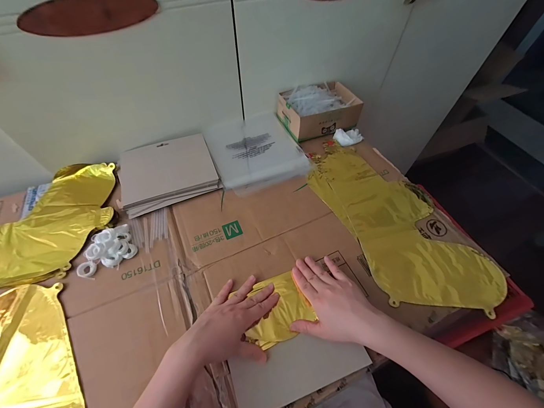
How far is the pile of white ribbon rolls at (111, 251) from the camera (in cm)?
42.0
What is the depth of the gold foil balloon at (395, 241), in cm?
47.9
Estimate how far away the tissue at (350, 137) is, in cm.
60.1
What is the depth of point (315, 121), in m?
0.580
